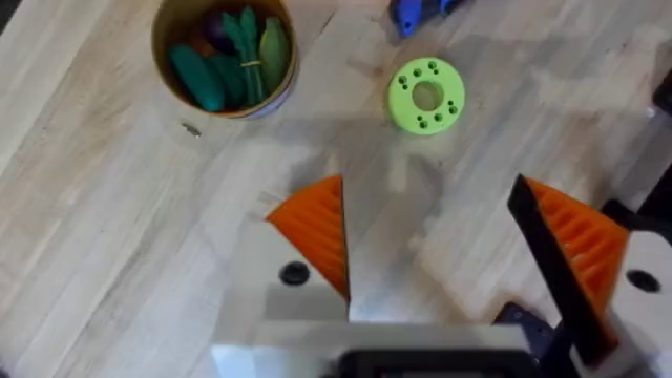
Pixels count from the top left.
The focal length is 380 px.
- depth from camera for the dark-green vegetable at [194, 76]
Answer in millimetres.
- ~389 millimetres
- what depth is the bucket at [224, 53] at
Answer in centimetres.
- ~43.2 centimetres
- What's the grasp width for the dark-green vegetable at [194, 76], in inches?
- ~1.1 inches
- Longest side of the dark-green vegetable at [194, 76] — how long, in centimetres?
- ~7.8 centimetres
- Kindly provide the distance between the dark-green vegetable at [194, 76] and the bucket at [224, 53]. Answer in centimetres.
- ~6.1 centimetres
